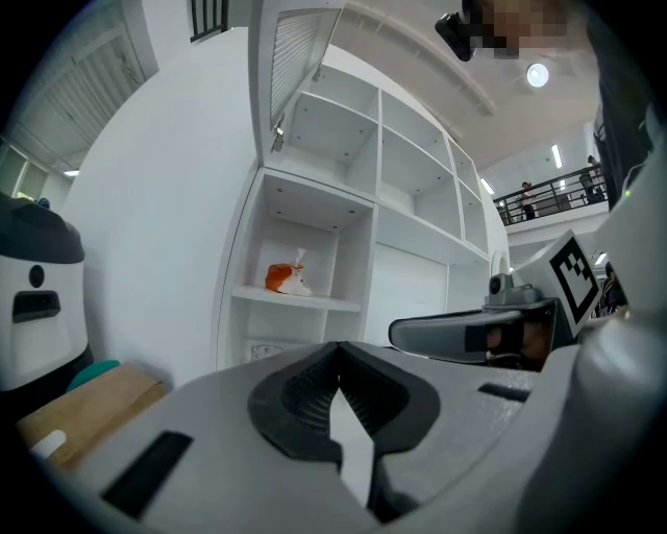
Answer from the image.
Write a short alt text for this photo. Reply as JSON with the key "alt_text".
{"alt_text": "Wide-angle view from a robot gripper facing a white shelving unit in a bright indoor space"}
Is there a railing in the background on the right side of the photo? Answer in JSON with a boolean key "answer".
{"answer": true}
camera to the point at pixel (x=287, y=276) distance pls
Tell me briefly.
321 millimetres from the camera.
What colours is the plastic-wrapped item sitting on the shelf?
Orange and white
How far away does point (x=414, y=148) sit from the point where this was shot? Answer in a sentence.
That's 470 millimetres.
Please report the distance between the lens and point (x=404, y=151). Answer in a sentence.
Its depth is about 497 millimetres.
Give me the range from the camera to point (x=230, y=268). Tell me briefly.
Close to 246 millimetres.
